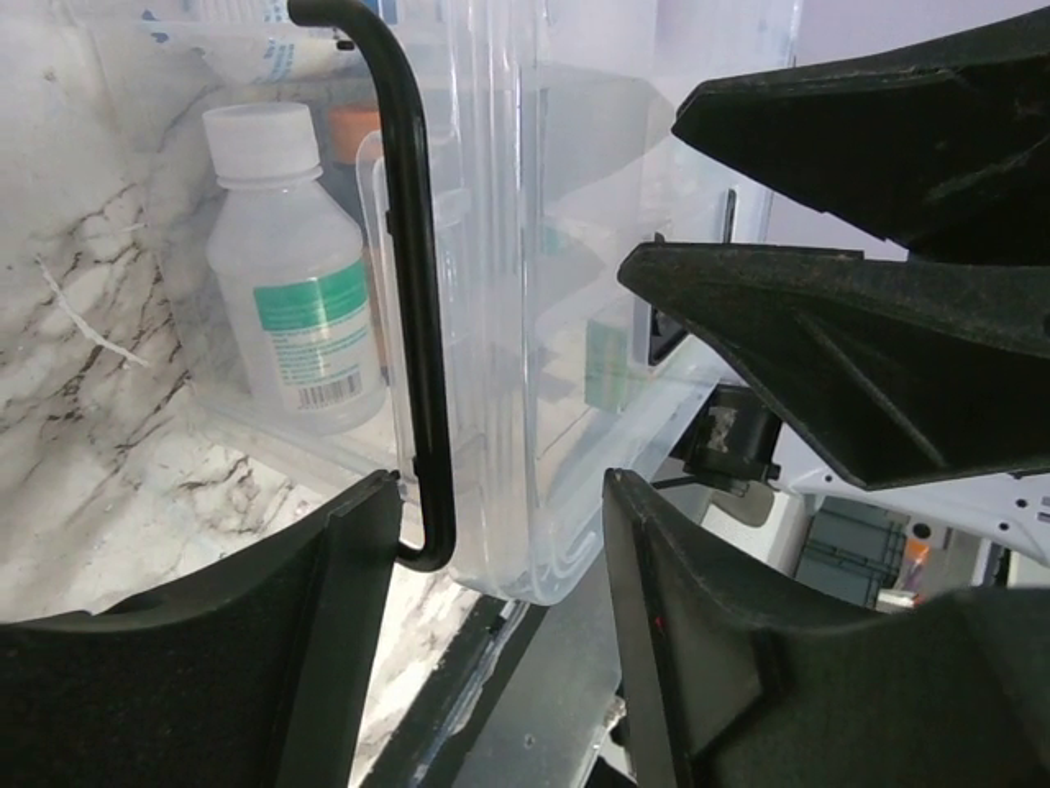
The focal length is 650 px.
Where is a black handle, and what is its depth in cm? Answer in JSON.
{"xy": [410, 220], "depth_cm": 10.5}
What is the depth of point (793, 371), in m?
0.141
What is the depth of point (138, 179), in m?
0.180
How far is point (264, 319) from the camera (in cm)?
19.1
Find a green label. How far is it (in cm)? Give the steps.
Location: (319, 302)
Edges: (309, 281), (320, 325)
Size in pixels = √((320 - 309)² + (325 - 281)²) = 45 px
True size ≈ 1.4 cm
Depth = focal length × true size / size in pixels = 650 × 1.4 / 45 = 20.2 cm
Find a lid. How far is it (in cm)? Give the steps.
Location: (256, 140)
Edges: (209, 147), (314, 137)
Size in pixels = √((314 - 209)² + (147 - 137)²) = 105 px
True size ≈ 2.8 cm
Depth = focal length × true size / size in pixels = 650 × 2.8 / 105 = 17.3 cm
